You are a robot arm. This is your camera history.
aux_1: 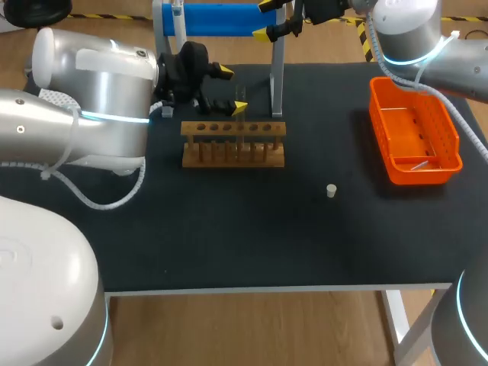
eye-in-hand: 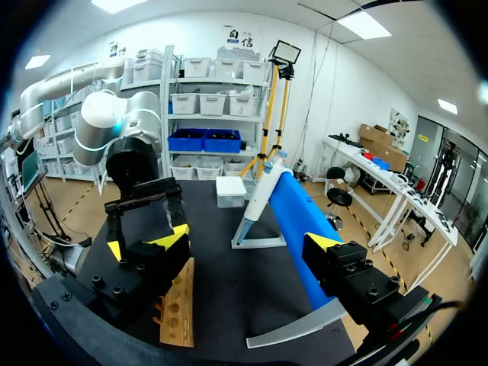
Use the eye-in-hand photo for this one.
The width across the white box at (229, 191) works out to 110 millimeters.
